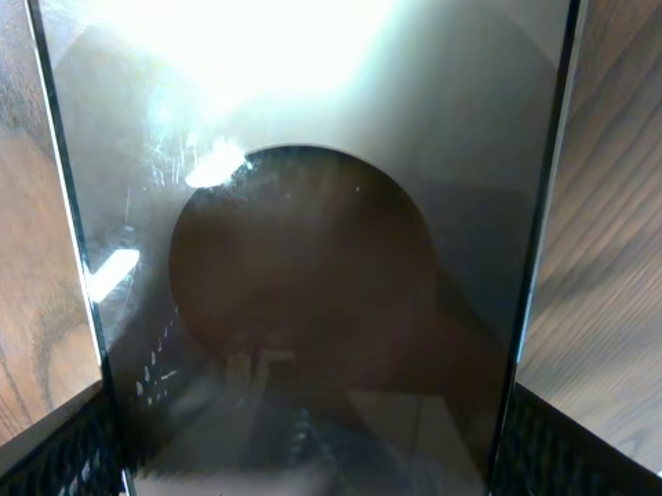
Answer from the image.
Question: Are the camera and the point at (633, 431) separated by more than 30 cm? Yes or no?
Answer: yes

